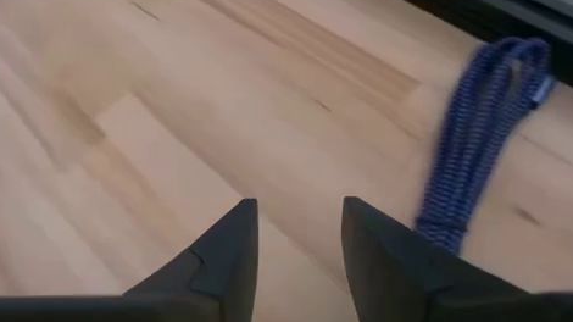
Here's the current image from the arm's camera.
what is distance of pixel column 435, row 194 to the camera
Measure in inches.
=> The camera is 6.1 inches from pixel column 435, row 194.
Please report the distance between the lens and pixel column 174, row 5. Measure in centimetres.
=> Close to 22.0 centimetres.
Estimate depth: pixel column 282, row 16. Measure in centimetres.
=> The depth is 20.9 centimetres.
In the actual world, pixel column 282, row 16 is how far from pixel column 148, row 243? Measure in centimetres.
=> ~13.3 centimetres
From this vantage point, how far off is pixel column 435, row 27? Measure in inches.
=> 7.8 inches from the camera.
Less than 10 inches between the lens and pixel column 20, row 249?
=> yes
